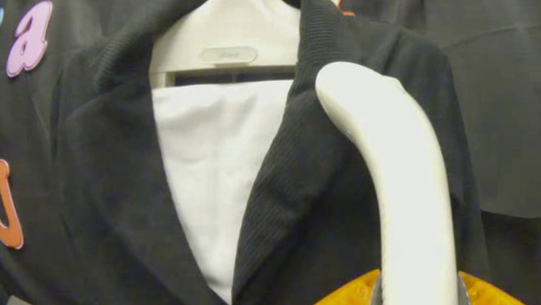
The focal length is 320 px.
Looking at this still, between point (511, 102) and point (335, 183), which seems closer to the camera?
point (335, 183)

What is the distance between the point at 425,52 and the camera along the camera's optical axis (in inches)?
9.90

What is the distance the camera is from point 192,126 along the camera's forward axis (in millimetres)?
247

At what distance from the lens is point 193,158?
0.248 meters

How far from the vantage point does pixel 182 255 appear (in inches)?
8.82

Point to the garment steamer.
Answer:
(403, 201)

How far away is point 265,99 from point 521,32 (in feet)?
1.619

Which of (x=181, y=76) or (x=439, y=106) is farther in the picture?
(x=181, y=76)

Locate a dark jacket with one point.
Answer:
[119, 221]

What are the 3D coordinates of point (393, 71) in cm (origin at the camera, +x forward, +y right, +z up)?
(24.2, 9.7, 7.7)

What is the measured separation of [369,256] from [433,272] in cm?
14.2

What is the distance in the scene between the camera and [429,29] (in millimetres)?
700

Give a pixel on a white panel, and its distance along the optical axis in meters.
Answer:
[213,181], 0.246 meters

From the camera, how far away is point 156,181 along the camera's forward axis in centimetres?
23.9

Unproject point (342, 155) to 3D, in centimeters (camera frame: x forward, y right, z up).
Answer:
(22.5, 5.1, -0.3)

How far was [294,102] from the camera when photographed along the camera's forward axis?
22.4cm

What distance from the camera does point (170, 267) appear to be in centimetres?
21.5

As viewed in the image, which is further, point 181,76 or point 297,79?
point 181,76

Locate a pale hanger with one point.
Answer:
[228,32]

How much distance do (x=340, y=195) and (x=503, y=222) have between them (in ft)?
1.526

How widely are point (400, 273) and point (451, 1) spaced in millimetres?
776
